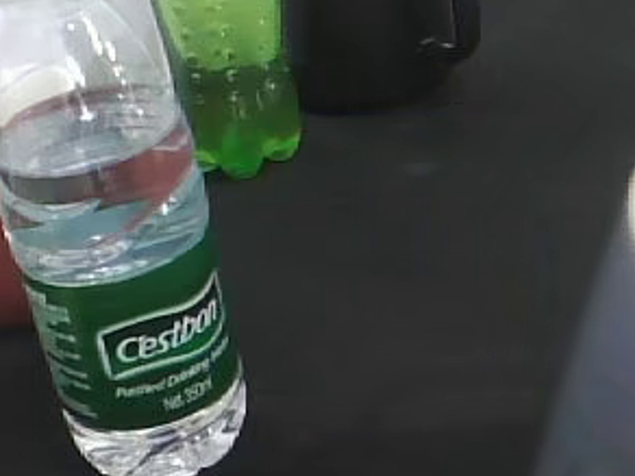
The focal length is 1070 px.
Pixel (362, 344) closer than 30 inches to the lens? Yes.
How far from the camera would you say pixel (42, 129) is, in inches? 10.2
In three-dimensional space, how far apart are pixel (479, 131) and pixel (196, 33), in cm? 12.8
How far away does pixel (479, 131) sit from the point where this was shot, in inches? 18.7
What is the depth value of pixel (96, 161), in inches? 10.3
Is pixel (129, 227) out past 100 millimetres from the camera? Yes.
